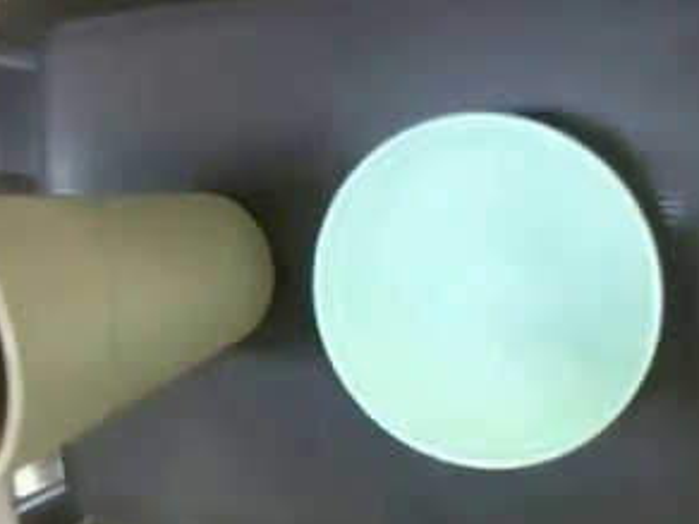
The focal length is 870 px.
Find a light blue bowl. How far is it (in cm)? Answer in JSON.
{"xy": [487, 264], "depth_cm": 31.3}
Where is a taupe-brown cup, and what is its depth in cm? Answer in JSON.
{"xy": [8, 319], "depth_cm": 20.2}
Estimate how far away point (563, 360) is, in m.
0.310
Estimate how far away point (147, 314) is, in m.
0.266
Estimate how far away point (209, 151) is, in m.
0.354
